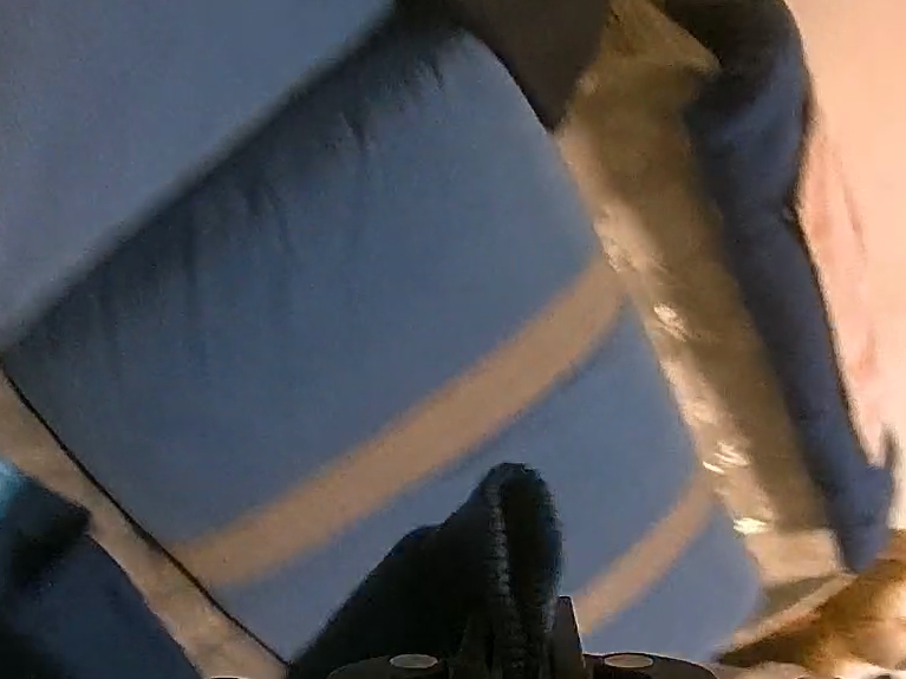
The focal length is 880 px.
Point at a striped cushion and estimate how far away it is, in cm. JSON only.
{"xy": [373, 311], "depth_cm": 44.2}
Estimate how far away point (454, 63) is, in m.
0.411
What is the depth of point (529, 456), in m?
0.527
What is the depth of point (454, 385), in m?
0.482
